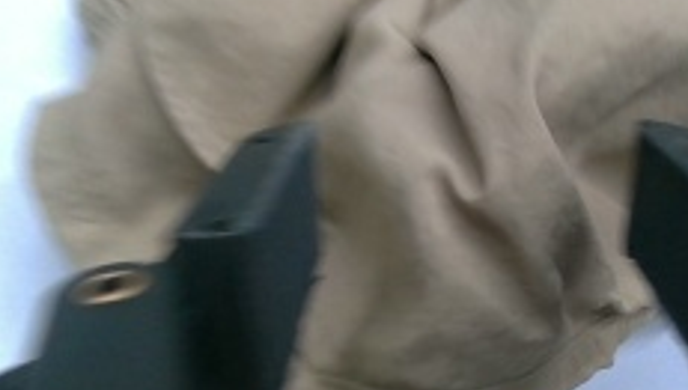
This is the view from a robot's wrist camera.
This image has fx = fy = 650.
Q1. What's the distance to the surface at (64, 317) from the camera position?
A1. Close to 7 centimeters.

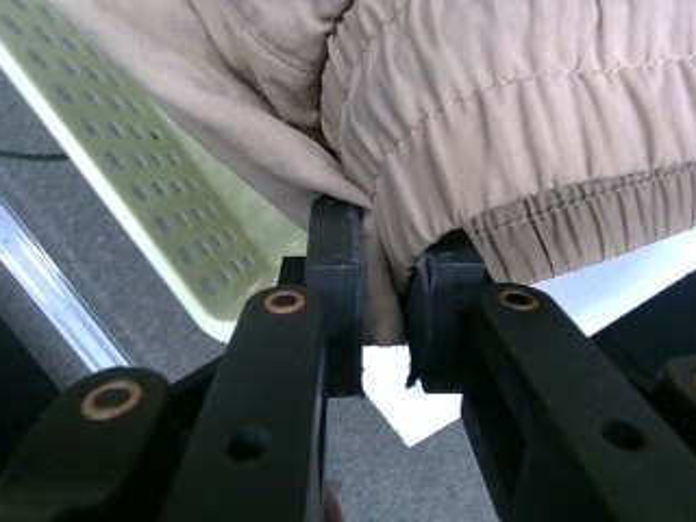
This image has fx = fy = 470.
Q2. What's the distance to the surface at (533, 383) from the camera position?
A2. Close to 6 centimeters.

